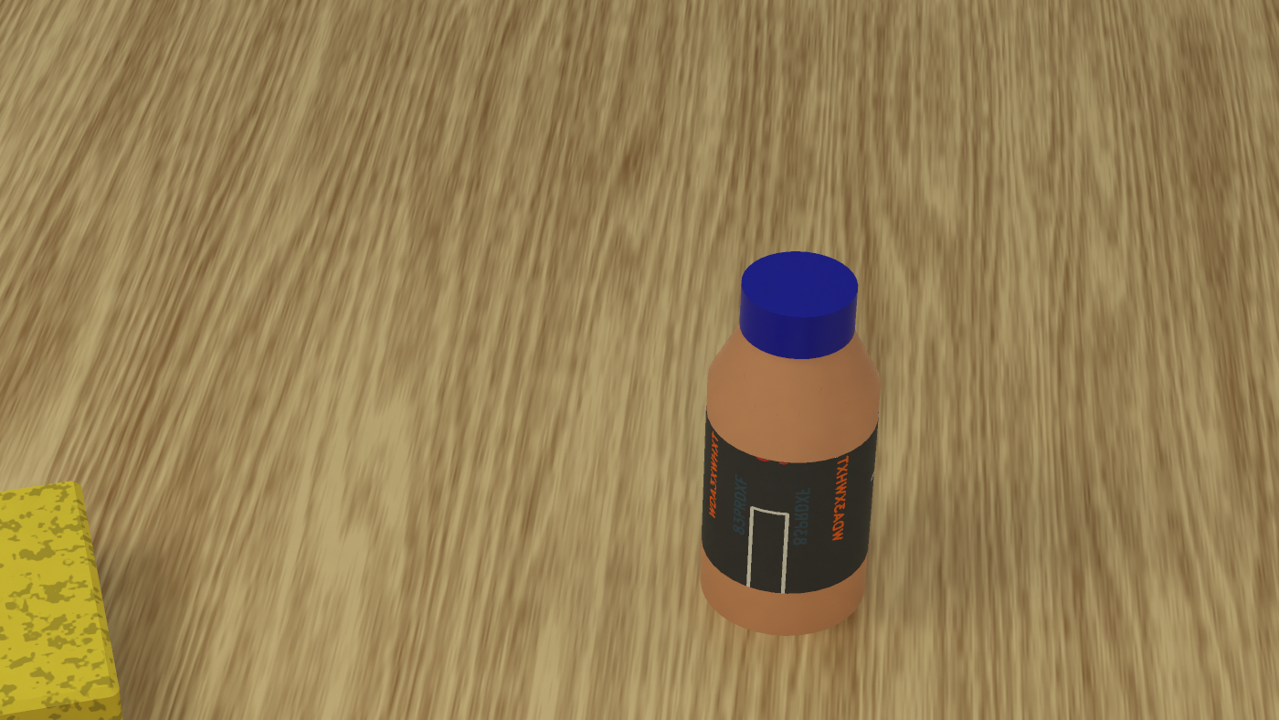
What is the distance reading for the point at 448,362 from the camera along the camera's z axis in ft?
2.923

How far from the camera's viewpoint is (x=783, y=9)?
1.071 m

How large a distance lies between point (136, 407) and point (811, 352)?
0.230 m

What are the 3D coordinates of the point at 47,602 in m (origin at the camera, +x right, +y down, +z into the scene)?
(-0.152, 0.062, 0.752)

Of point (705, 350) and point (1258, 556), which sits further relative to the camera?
point (705, 350)

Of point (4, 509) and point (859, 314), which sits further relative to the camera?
point (859, 314)

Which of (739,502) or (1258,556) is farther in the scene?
(1258,556)

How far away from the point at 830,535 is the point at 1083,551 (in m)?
0.089

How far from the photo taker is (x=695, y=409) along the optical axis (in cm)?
87.3

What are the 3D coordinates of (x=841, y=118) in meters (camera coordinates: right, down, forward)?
(0.070, -0.083, 1.010)

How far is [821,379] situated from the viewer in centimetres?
75.0

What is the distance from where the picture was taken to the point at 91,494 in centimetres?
83.6

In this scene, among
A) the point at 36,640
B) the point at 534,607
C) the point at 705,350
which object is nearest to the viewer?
the point at 36,640

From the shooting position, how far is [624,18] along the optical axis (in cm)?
106.4

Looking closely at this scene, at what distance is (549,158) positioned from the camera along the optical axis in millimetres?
986

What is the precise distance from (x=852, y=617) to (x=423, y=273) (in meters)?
0.207

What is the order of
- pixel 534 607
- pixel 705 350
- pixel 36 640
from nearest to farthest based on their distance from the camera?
pixel 36 640 < pixel 534 607 < pixel 705 350

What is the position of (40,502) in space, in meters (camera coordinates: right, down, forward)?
(-0.160, 0.038, 0.785)

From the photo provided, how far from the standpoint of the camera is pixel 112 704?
72.8 centimetres

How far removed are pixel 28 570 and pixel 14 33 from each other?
0.341 metres

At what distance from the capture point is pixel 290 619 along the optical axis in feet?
2.605

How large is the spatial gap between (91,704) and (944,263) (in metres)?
0.336

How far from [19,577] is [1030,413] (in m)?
0.303
